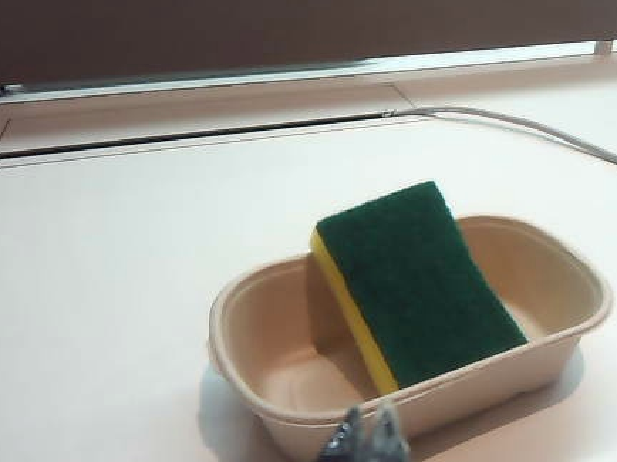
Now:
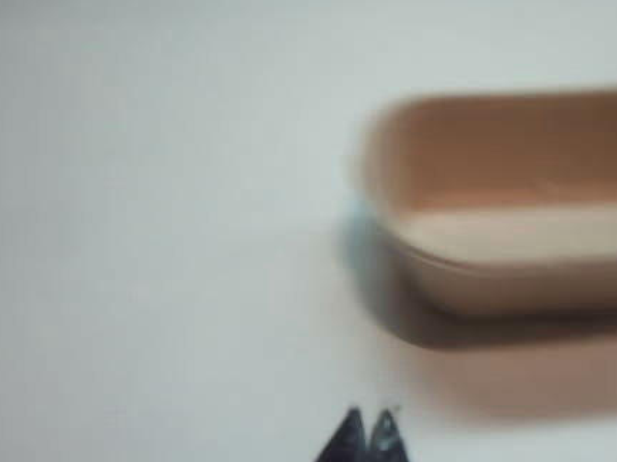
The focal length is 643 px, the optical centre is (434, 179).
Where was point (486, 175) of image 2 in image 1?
[342, 326]
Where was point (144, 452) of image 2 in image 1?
out of view
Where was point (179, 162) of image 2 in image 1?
[43, 346]
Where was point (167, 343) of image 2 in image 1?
out of view
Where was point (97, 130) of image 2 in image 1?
out of view
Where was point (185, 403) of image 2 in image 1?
out of view
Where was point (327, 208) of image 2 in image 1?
[191, 376]
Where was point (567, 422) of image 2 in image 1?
out of view
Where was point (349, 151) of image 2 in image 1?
[215, 316]
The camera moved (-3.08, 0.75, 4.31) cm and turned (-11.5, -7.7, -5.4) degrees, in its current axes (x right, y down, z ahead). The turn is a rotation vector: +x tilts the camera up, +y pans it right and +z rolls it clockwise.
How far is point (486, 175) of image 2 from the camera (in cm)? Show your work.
Match in image 1: (342, 326)
Lens distortion: small
Corrected for the turn = (342, 326) rotated by (11.5, 7.7, 5.4) degrees = (423, 189)
Shift in x = 423 − 486 = -63 px
Pixels from centre = 423 − 434 = -11 px
Depth = (focal length × move right − pixels from centre × move ahead) ÷ shift = (643 × (-3.08) − (-11) × 4.31) ÷ (-63) = (-1980.44 − (-47.41)) ÷ (-63) = -1933.03 ÷ (-63) = 30.7 cm
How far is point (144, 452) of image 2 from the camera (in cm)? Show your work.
Match in image 1: out of view, so can't triangulate
Depth by eye ≈ 21.5 cm
